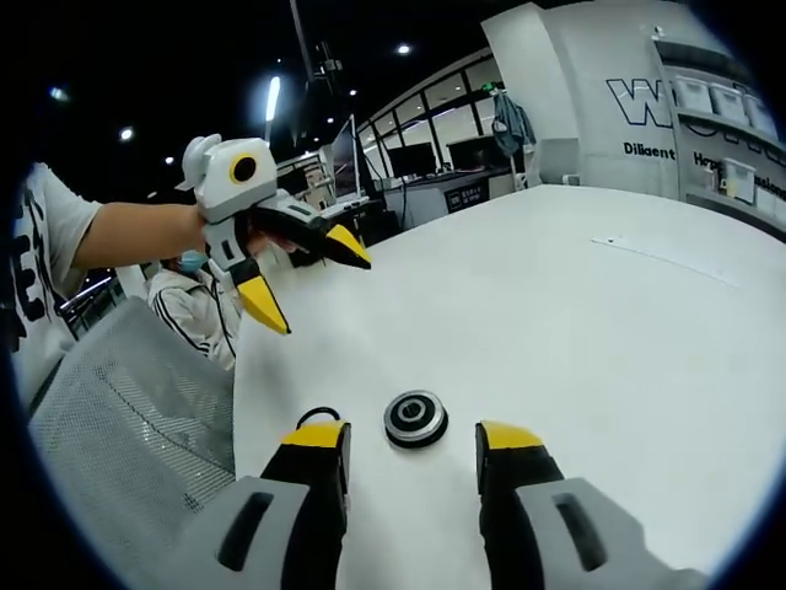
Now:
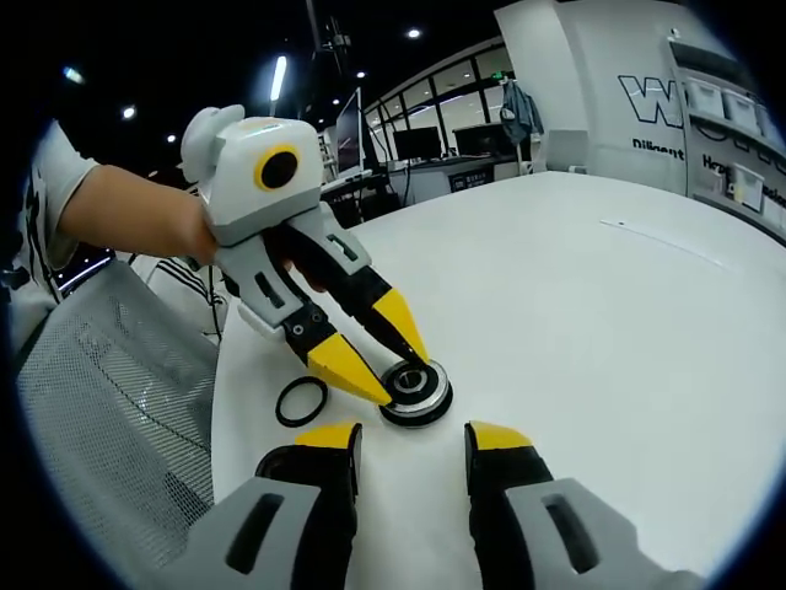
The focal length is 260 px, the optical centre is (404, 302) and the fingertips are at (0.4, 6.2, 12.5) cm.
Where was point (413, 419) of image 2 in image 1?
[414, 443]
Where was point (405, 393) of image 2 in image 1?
[407, 422]
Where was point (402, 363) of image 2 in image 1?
[403, 395]
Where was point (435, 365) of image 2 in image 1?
[432, 396]
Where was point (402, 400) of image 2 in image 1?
[404, 427]
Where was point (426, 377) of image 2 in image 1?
[425, 408]
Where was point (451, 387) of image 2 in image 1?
[446, 413]
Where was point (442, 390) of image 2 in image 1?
[439, 417]
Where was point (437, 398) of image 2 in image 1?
[435, 424]
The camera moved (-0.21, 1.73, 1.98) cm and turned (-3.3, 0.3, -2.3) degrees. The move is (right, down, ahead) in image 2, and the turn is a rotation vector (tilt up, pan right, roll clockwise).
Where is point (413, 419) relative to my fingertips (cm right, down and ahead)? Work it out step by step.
Same point in image 1: (414, 443)
Lens distortion: too large to triangulate
Estimated depth ≈ 13.1 cm
Right of the camera ≈ 0.5 cm
Down from the camera ≈ 6.4 cm
From the fingertips = (right, down, depth) - fingertips = (0.5, 6.4, 13.1) - (0.4, 6.2, 12.5) = (0.1, 0.2, 0.6) cm
Between the fingers? maybe
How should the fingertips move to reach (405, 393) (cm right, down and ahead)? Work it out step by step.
Same point in image 1: (407, 422)
Lens distortion: too large to triangulate
Estimated depth ≈ 13.5 cm
Right of the camera ≈ 0.1 cm
Down from the camera ≈ 5.0 cm
From the fingertips = (right, down, depth) - fingertips = (0.1, 5.0, 13.5) - (0.4, 6.2, 12.5) = (-0.3, -1.2, 1.0) cm
Between the fingers? maybe
